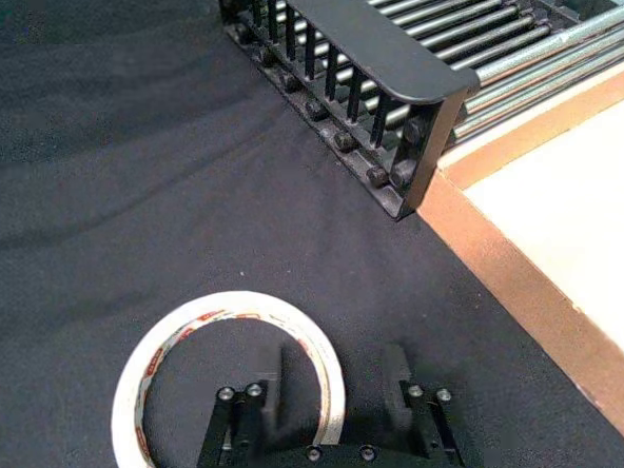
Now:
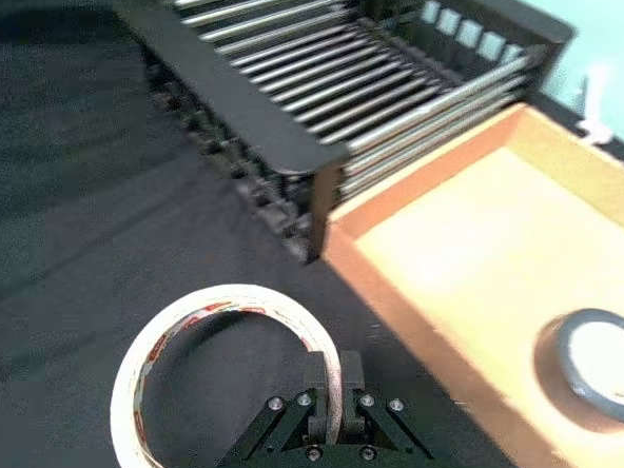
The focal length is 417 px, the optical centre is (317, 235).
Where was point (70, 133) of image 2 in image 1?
[135, 65]
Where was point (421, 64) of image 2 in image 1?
[528, 1]
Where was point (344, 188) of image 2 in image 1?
[457, 129]
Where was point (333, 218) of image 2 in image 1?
[444, 164]
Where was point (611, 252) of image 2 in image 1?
out of view
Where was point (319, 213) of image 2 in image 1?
[430, 156]
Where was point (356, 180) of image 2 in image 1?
[471, 122]
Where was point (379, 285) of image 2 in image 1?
[494, 247]
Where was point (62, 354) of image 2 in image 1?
[129, 301]
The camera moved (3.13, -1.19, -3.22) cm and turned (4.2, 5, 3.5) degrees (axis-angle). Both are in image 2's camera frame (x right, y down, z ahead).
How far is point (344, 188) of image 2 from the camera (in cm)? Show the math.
Match in image 1: (457, 129)
Lens distortion: small
With the camera's turn undone = (457, 129) rotated by (-4.2, -5, -3.5) degrees = (410, 156)
Disparity in x = 410 - 344 = 66 px
Pixels from centre = 410 - 317 = 93 px
Depth = (focal length × move right - pixels from centre × move ahead) / disparity = (417 × 3.13 - 93 × (-3.22)) / 66 = (1305.21 - (-299.46)) / 66 = 1604.67 / 66 = 24.3 cm
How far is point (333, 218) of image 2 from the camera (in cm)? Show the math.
Match in image 1: (444, 164)
Lens distortion: small
With the camera's turn undone = (444, 164) rotated by (-4.2, -5, -3.5) degrees = (401, 190)
Disparity in x = 401 - 333 = 68 px
Pixels from centre = 401 - 317 = 84 px
Depth = (focal length × move right - pixels from centre × move ahead) / disparity = (417 × 3.13 - 84 × (-3.22)) / 68 = (1305.21 - (-270.48)) / 68 = 1575.69 / 68 = 23.2 cm
